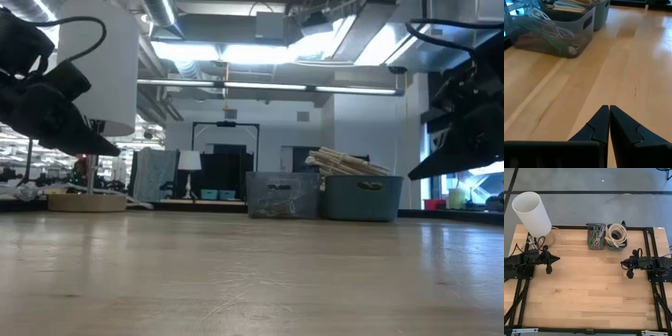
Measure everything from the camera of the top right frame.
In this photo, of the translucent smoky plastic bin seen at (539, 38) and the point at (602, 76), the more distant one is the translucent smoky plastic bin seen at (539, 38).
Going straight from the translucent smoky plastic bin seen at (539, 38) to the point at (598, 9) covers 19.5 centimeters.
Measured point to point, the point at (603, 91) and the point at (602, 76) are 4.1 centimeters apart.
Comparing the point at (598, 9) and the point at (589, 116), the more distant object is the point at (598, 9).
The z-distance from the camera to the point at (603, 91) is 25.3 centimeters.
In this image, the depth of the point at (514, 110) is roughly 22.9 centimeters.
In this image, the depth of the point at (666, 40) is roughly 38.7 centimeters.
